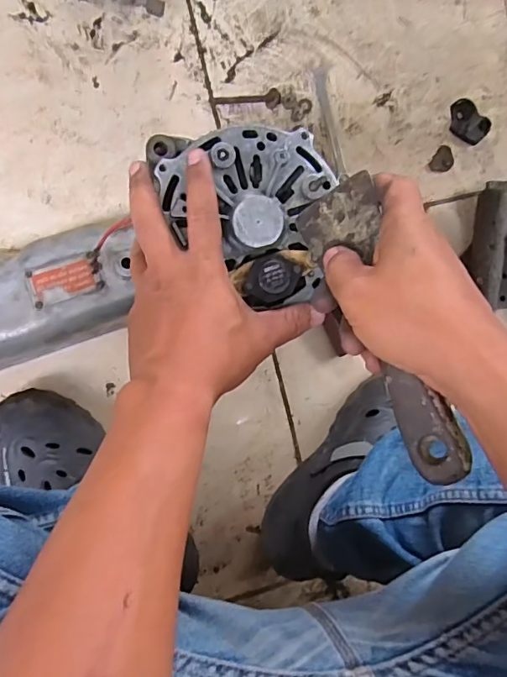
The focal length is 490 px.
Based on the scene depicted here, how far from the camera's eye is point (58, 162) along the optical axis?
543 millimetres

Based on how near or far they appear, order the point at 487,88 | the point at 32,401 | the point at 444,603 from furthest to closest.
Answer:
the point at 487,88 > the point at 32,401 > the point at 444,603

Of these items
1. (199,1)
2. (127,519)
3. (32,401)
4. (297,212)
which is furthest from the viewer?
(199,1)

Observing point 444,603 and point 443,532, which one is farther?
point 443,532

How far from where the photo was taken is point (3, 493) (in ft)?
1.101

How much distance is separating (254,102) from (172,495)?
0.486 meters

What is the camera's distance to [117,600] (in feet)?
0.662

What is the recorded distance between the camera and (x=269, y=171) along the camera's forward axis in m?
0.339

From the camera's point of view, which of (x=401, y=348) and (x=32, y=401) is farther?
(x=32, y=401)

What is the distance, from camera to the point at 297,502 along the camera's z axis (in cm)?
52.1

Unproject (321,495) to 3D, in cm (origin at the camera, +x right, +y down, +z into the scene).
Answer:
(7.0, 16.3, 50.8)

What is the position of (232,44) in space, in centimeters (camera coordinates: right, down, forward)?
(-2.5, -34.0, 56.4)

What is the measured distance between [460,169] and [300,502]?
456mm

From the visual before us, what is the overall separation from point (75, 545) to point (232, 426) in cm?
37.3

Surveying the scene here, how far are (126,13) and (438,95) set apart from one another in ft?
1.255

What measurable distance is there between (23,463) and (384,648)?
1.244ft

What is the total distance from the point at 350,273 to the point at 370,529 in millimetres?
255

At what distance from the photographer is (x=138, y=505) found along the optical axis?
0.745ft

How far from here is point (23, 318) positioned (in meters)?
0.467

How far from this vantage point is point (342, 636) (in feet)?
1.030

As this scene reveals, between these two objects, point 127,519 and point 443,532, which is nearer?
point 127,519

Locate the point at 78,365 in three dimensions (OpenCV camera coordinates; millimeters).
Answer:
(-201, 31, 560)

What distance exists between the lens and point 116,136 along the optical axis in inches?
21.55
